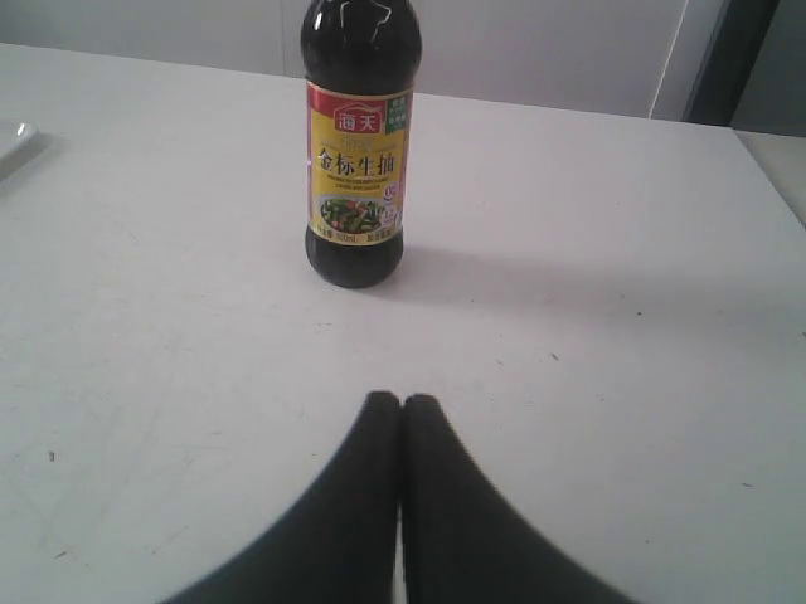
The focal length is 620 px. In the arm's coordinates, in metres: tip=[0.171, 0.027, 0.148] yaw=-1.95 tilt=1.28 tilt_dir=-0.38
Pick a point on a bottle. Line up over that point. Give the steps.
Bottle: pixel (357, 152)
Spot straight below the gripper: below the picture
Offset right in the picture ~ -0.020 m
Offset up in the picture ~ 0.235 m
Picture right, in the arm's axes = (cos(yaw), sin(yaw)) = (cos(-1.95), sin(-1.95)) = (-0.370, -0.929)
Picture up, in the arm's axes = (-sin(yaw), cos(yaw)) = (0.929, -0.370)
Move = offset right * picture right + offset up * picture up = -0.020 * (-0.370, -0.929) + 0.235 * (0.929, -0.370) = (0.226, -0.068) m
Target = tip + move = (0.171, 0.027) + (0.226, -0.068) = (0.397, -0.041) m
Length of the move = sqrt(0.226**2 + (-0.068)**2) = 0.236 m
Already lined up (within 0.02 m)? 0.236 >= 0.02, so no
